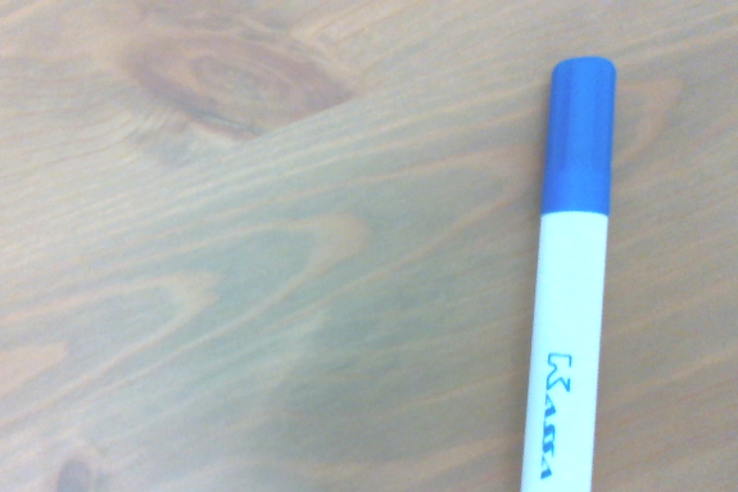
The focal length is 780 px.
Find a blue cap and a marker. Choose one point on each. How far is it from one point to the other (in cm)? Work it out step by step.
Blue cap: pixel (582, 96), depth ≈ 17.7 cm
Marker: pixel (560, 433), depth ≈ 17.2 cm
Difference across the image ≈ 7.5 cm
Depth difference = 17.7 − 17.2 = 0.5 cm
Total distance = √(difference across the image² + depth difference²) = √(7.5² + 0.5²) = 7.5 cm
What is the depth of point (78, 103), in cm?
19.4
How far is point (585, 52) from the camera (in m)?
0.192
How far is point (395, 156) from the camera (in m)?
0.192
